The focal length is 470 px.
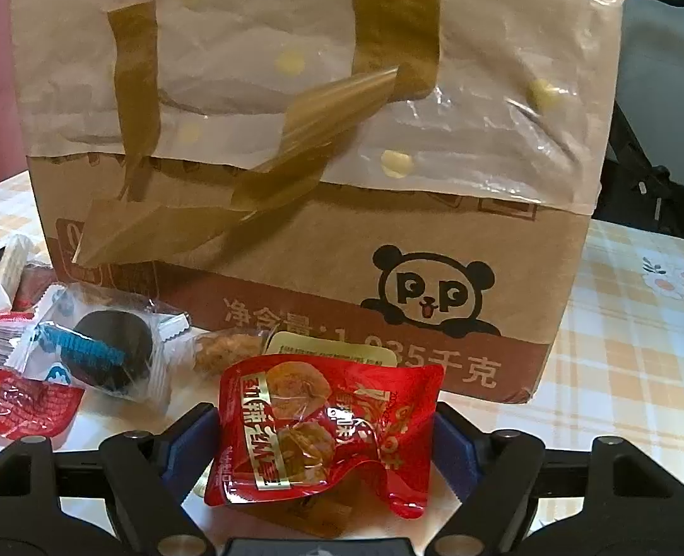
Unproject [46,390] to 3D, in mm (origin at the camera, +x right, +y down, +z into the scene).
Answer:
(-137, 51, 183)

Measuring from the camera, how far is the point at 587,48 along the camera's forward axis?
117 millimetres

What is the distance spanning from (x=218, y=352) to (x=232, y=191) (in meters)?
0.073

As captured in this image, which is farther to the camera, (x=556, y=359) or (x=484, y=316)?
(x=556, y=359)

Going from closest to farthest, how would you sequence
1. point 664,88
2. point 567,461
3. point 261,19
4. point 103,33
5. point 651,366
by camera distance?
1. point 567,461
2. point 261,19
3. point 103,33
4. point 651,366
5. point 664,88

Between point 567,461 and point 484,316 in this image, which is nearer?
point 567,461

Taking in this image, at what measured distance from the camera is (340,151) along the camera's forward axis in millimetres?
155

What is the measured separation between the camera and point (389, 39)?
5.41 inches

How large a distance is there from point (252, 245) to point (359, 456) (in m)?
0.106

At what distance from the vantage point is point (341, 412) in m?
0.131

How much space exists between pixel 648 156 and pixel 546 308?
130.8 centimetres

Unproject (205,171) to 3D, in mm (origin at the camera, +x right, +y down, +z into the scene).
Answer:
(-55, -43, 181)

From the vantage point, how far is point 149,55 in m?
0.166

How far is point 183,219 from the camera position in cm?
16.3

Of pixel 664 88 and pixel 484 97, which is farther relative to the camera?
pixel 664 88

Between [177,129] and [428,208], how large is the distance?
10.4cm

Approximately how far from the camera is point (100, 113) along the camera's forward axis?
19.1 cm

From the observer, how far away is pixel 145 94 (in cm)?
17.6

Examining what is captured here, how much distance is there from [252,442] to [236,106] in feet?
0.386

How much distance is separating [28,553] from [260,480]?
7.5 centimetres

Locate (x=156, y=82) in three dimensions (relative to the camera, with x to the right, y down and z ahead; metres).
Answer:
(-0.075, -0.081, 0.171)

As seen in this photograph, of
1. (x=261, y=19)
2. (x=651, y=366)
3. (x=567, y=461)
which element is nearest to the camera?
(x=567, y=461)

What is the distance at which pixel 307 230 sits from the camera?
184mm
